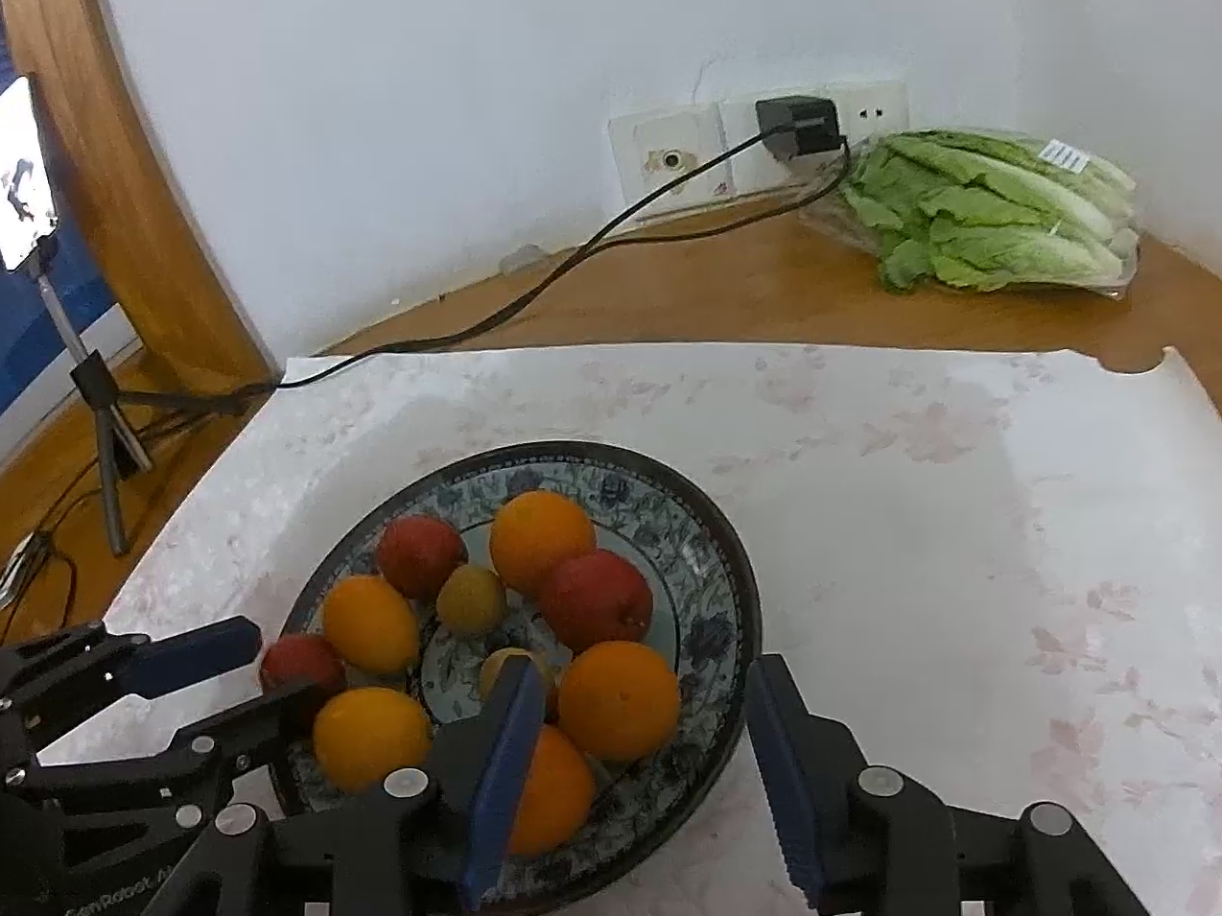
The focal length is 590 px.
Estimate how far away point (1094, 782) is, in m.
0.117
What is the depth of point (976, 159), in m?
0.273
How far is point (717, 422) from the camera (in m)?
0.253
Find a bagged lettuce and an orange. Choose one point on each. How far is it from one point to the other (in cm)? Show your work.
Bagged lettuce: pixel (969, 209), depth ≈ 27.8 cm
Orange: pixel (617, 707), depth ≈ 13.8 cm
Offset across the image ≈ 30.3 cm
Depth offset = 27.8 - 13.8 = 14.0 cm
Straight-line distance = √(offset across the image² + depth offset²) = √(30.3² + 14.0²) = 33.4 cm
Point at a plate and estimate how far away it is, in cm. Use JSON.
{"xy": [644, 508], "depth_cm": 21.0}
